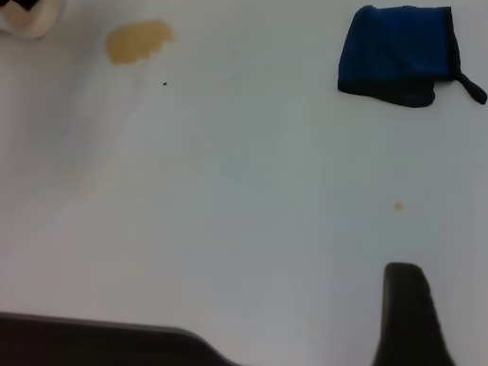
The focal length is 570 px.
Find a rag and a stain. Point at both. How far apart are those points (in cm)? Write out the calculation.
Rag: at (398, 54), depth ~ 59.8 cm
Stain: at (140, 40), depth ~ 62.4 cm
Gap across the image ~ 27.5 cm
Depth gap = 62.4 - 59.8 = 2.6 cm
Straight-line distance = sqrt(gap across the image**2 + depth gap**2) = sqrt(27.5**2 + 2.6**2) = 27.6 cm
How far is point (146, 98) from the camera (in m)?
0.581
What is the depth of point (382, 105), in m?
0.577
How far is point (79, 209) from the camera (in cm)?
51.4
